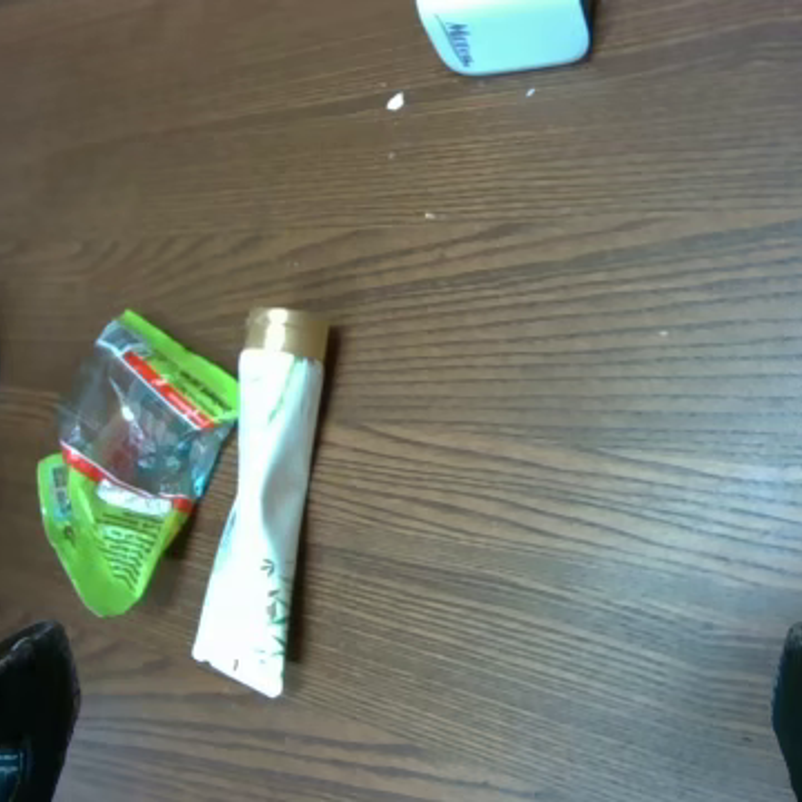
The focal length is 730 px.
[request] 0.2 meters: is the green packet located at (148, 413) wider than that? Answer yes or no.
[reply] no
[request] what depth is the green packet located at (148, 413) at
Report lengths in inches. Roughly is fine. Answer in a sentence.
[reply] The green packet located at (148, 413) has a depth from the camera of 18 inches.
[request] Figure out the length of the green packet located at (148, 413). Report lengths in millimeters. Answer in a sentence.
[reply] In real life, the green packet located at (148, 413) is about 157 millimeters long.
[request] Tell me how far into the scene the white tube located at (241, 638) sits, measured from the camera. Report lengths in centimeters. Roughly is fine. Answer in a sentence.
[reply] In camera coordinates, the white tube located at (241, 638) has a depth of 40 centimeters.
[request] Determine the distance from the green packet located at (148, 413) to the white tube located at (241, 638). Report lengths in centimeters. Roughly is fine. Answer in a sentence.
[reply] The 3D distance between the green packet located at (148, 413) and the white tube located at (241, 638) comes to 16 centimeters.
